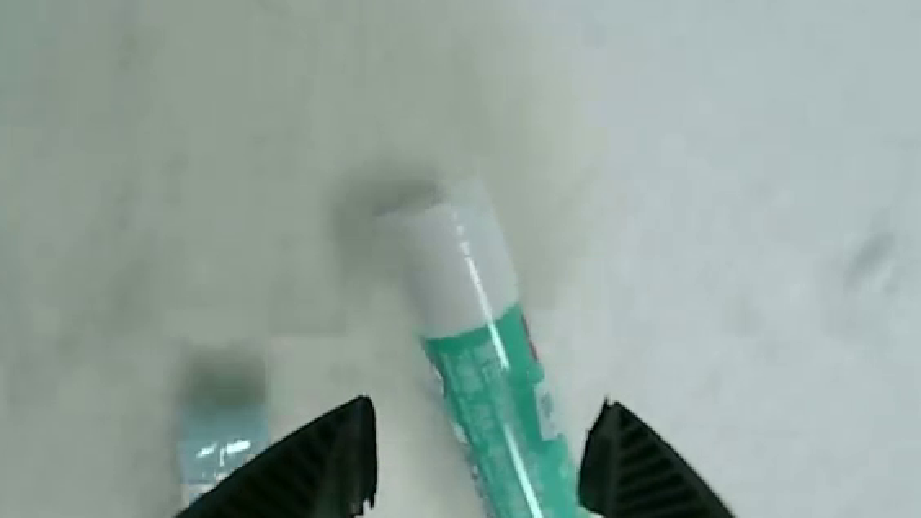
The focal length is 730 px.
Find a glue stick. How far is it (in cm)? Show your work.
Pixel: (472, 329)
Edges: (451, 418), (547, 388)
Size in pixels = √((547 − 451)² + (418 − 388)²) = 101 px
Real size ≈ 1.9 cm
Depth = focal length × real size ÷ size in pixels = 730 × 1.9 ÷ 101 = 13.7 cm
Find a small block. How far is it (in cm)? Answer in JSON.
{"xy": [222, 445], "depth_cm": 12.7}
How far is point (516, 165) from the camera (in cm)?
14.2
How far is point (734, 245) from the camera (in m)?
0.15
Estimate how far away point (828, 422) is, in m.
0.16
